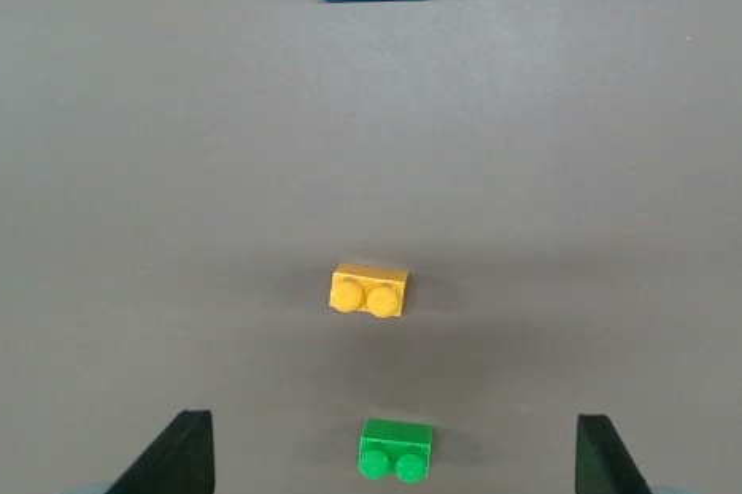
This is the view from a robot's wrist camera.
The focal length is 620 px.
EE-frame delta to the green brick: left: 1 inch / down: 8 inches / forward: 14 inches
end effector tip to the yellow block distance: 14 inches
